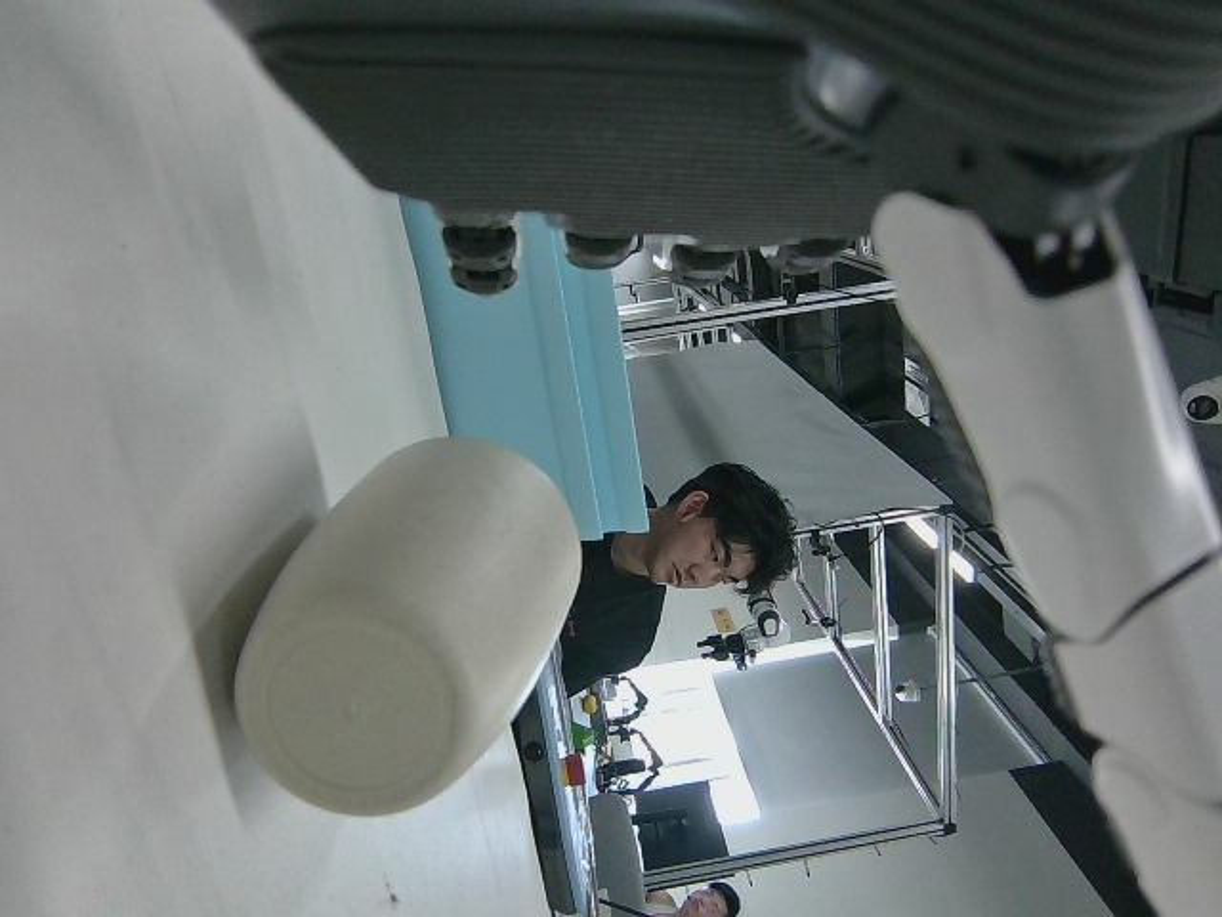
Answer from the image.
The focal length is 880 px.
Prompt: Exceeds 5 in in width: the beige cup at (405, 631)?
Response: nope

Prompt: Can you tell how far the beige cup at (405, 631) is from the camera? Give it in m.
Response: 0.193 m

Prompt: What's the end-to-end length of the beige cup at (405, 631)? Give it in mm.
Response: 108 mm

